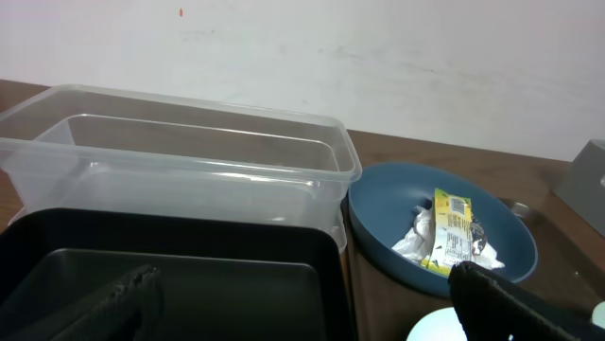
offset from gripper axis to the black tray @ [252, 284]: 4.7 cm left, then 14.5 cm down
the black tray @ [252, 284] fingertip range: 20.4 cm
